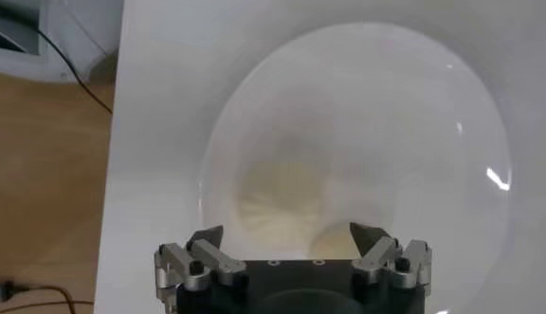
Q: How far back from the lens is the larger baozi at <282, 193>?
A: 30.4 centimeters
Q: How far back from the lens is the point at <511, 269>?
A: 35.7 centimeters
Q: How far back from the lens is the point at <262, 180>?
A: 29.9 centimeters
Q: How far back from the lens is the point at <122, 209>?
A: 28.8 centimeters
